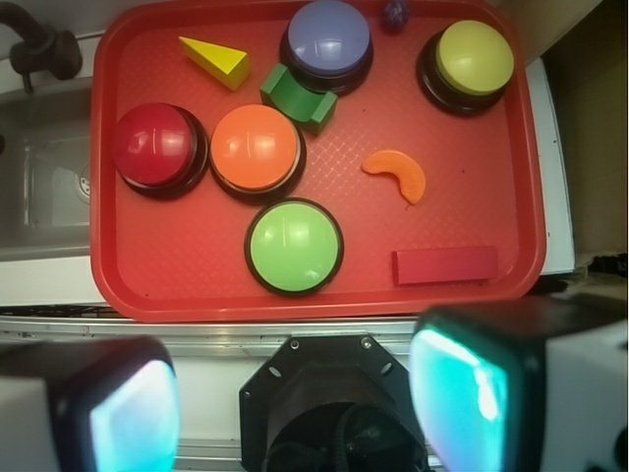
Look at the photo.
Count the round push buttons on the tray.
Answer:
Five
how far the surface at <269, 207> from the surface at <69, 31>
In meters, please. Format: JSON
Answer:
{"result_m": 0.283}
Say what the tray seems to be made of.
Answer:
The tray seems to be made of plastic.
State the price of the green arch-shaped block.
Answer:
Can't tell from the photo
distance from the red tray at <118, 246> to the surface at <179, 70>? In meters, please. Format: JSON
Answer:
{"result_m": 0.183}
